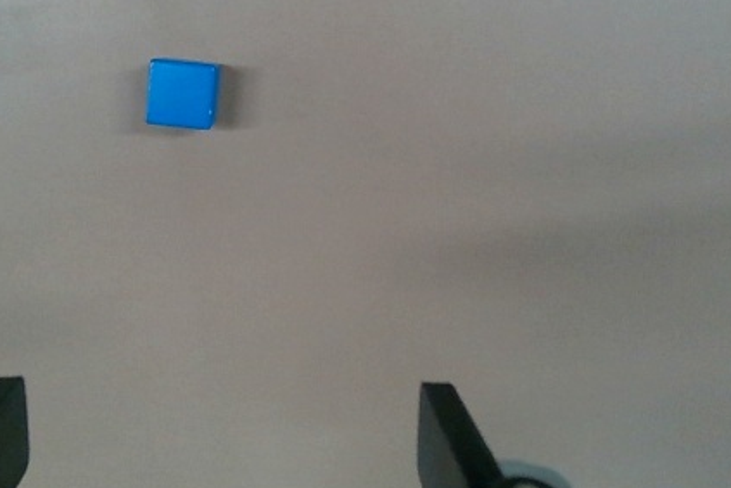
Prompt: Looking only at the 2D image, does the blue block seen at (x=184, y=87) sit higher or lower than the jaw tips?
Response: higher

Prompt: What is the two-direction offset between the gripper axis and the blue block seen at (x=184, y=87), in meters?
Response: 0.054 meters to the left and 0.070 meters up

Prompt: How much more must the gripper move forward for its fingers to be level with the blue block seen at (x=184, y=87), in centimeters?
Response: ~35.7 centimeters

